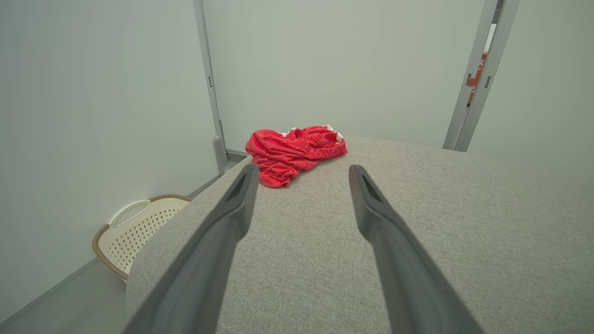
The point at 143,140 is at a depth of 653 mm.
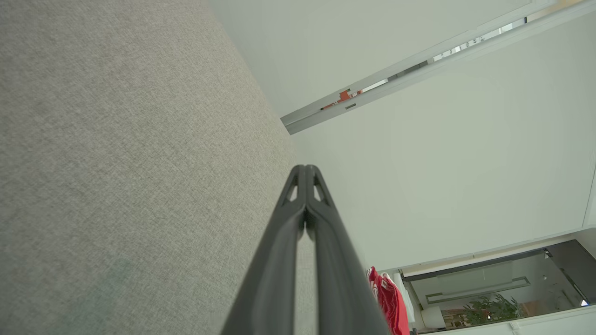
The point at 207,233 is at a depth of 204 mm.
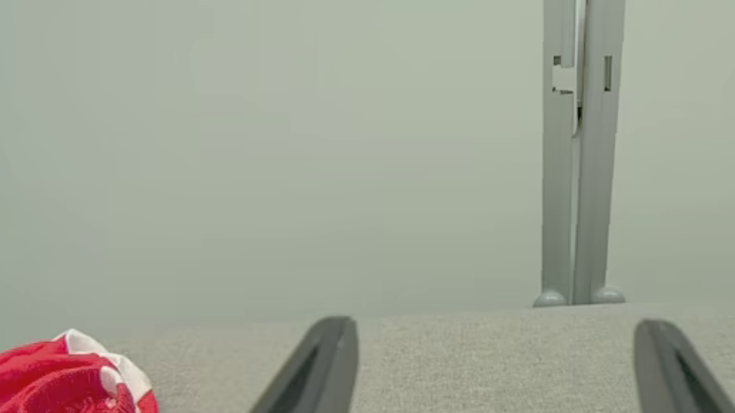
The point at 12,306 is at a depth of 852 mm.
